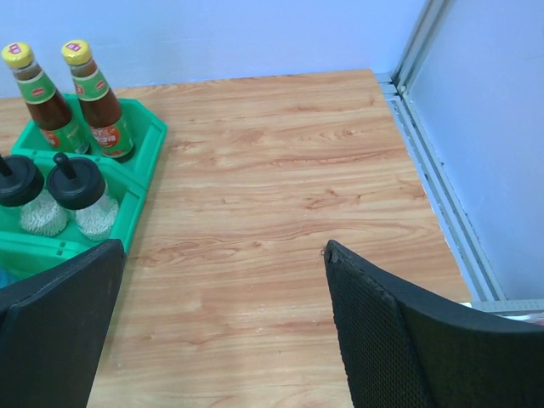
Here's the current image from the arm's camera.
Prompt: The surface at (449, 223) and the surface at (479, 99): distance?
Response: 0.185 metres

Prompt: Can you tell if the surface at (53, 172) is closer to the camera than the surface at (275, 255)? Yes or no?
Response: yes

Prompt: Distance from camera to the surface at (273, 310): does it exceed 1 metre? Yes or no?
Response: no

